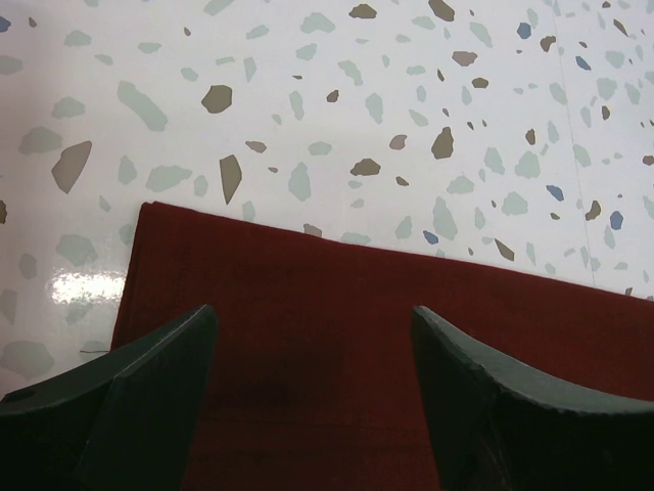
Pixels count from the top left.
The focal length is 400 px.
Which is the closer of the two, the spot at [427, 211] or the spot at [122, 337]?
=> The spot at [122, 337]
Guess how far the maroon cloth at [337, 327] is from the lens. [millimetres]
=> 208 mm
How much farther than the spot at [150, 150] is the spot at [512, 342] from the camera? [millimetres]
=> 33 mm
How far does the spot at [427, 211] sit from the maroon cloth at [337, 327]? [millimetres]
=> 91 mm
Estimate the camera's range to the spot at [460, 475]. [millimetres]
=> 94 mm
